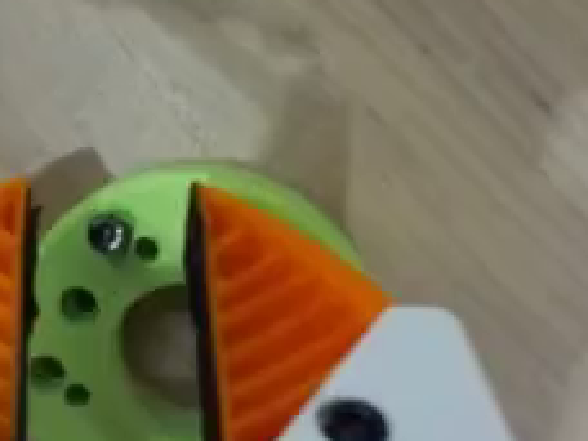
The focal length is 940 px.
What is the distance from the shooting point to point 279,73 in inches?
8.85

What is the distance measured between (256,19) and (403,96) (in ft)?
0.125

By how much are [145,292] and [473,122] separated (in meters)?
0.085

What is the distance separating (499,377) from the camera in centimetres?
23.7

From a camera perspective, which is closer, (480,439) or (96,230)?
(480,439)

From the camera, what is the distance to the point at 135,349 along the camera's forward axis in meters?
0.237

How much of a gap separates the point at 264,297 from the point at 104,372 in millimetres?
95

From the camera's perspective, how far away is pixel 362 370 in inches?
5.09

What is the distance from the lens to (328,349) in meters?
0.135

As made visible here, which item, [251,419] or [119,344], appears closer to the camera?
[251,419]

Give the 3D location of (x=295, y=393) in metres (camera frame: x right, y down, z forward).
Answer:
(0.000, 0.023, 0.128)

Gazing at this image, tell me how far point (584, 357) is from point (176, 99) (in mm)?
111

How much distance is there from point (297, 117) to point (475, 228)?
4.8cm

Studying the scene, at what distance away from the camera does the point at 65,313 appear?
222mm

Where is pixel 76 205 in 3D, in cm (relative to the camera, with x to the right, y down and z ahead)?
(-5.4, -0.4, 23.0)

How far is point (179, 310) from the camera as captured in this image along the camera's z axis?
0.771ft

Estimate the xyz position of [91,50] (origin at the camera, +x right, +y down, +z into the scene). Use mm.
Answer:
(-49, -41, 224)

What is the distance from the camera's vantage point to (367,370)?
0.425 ft

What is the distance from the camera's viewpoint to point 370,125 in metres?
0.227

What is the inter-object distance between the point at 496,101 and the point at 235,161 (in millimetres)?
60

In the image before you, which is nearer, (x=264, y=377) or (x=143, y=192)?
(x=264, y=377)
